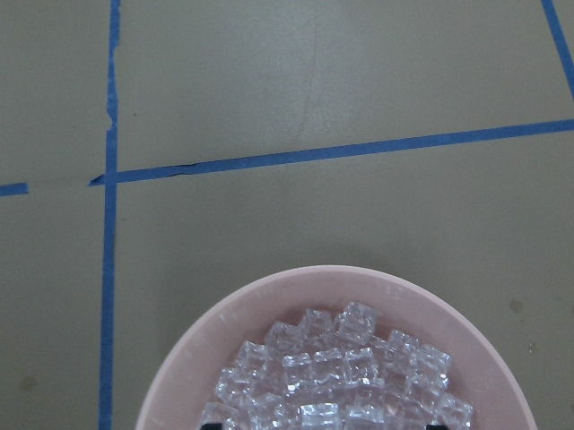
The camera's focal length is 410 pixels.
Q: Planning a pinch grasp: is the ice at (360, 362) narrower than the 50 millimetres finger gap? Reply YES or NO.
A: YES
